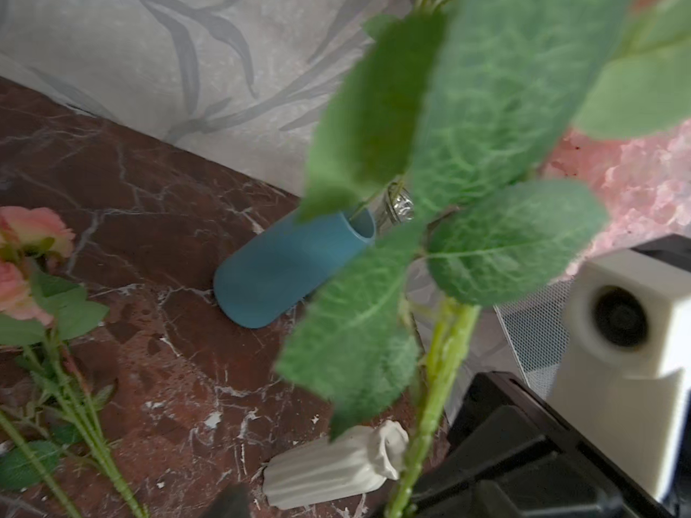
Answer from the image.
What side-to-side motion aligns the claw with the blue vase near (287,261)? 0.081 m left.
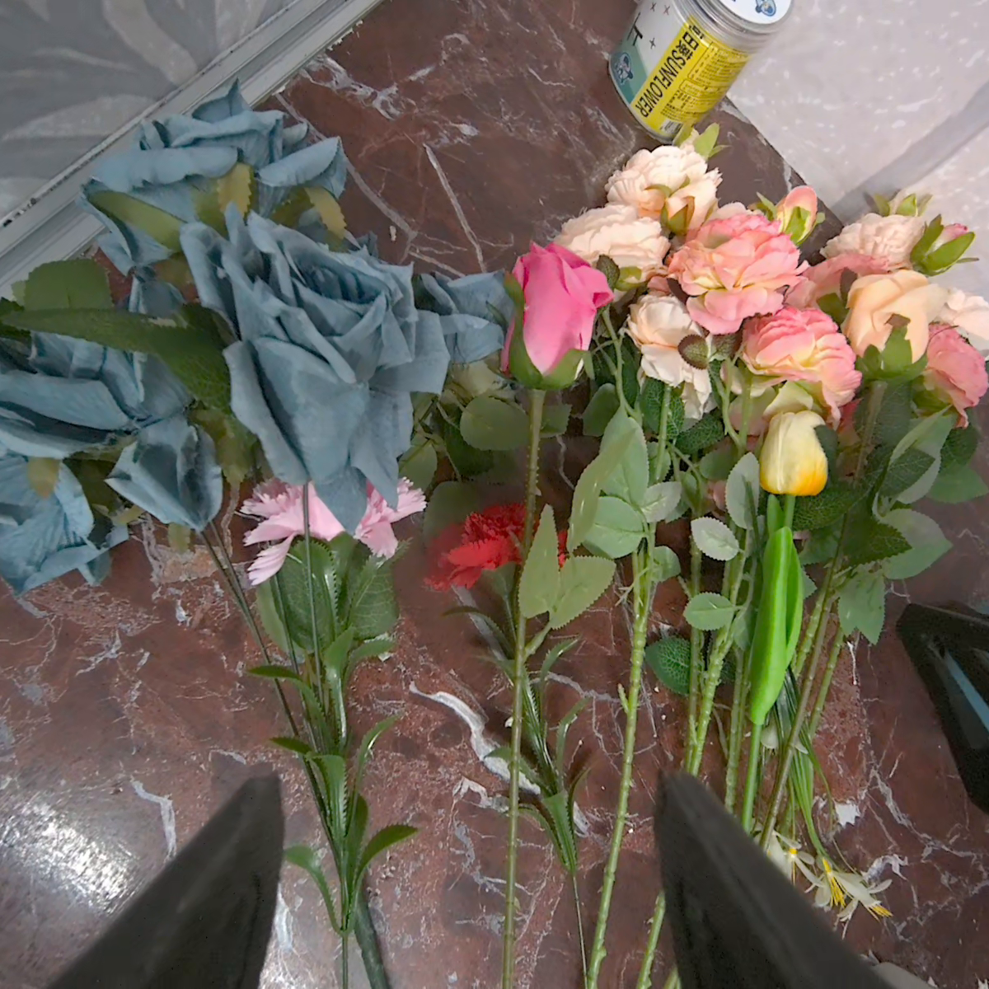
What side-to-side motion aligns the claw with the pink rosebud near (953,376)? 0.303 m right.
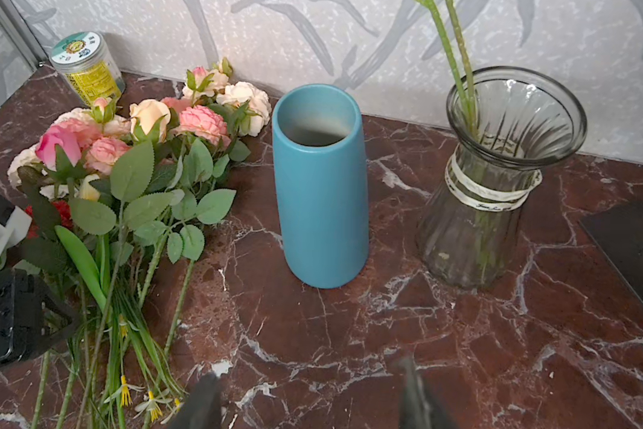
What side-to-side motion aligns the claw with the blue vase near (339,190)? 0.024 m right.
